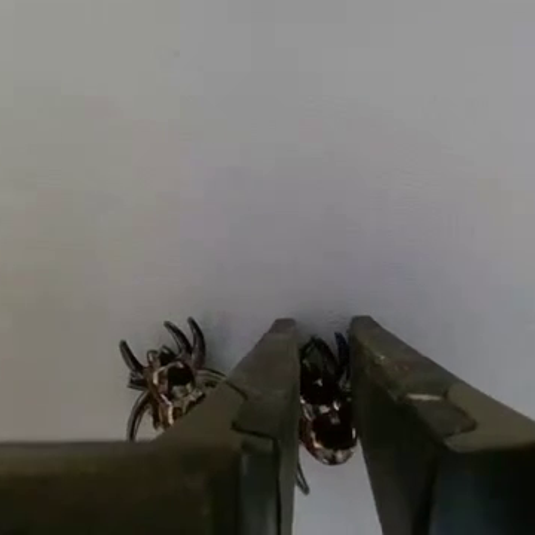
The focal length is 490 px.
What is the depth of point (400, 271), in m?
0.10
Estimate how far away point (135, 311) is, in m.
0.10
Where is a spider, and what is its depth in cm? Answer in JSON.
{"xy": [326, 425], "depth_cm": 10.0}
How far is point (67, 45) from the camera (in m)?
0.09
